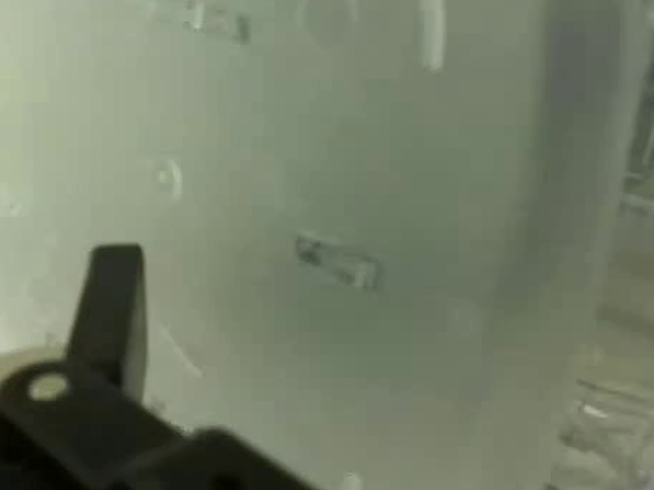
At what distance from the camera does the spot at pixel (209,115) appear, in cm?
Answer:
about 17.9 centimetres
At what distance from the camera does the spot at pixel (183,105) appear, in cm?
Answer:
about 18.1 centimetres
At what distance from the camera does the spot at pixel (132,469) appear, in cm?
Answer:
about 9.5 centimetres
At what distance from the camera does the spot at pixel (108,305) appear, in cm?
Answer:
about 13.5 centimetres
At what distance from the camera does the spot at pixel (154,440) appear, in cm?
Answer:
about 10.6 centimetres
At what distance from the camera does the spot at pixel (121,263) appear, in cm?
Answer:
about 14.7 centimetres
